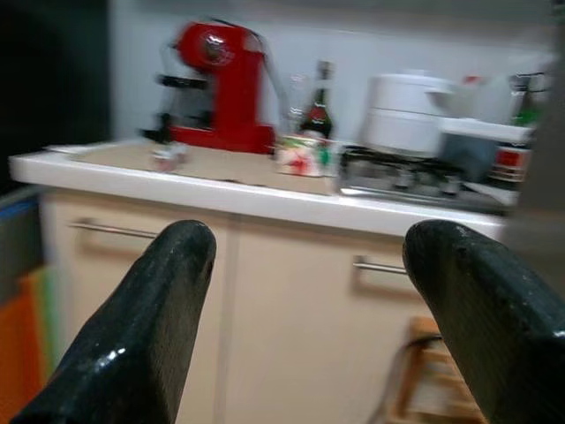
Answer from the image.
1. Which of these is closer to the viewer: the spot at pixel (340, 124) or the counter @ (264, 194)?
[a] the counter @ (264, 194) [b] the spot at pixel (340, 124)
a
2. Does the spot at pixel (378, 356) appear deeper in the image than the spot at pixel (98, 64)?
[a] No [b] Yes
a
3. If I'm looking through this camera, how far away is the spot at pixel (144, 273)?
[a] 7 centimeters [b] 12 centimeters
a
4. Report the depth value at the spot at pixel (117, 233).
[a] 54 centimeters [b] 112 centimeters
a
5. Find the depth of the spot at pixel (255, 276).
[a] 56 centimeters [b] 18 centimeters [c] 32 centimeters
a
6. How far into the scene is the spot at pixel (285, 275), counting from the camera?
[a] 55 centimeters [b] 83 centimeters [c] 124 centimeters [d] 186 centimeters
a
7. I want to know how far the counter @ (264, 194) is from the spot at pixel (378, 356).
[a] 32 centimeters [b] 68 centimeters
a
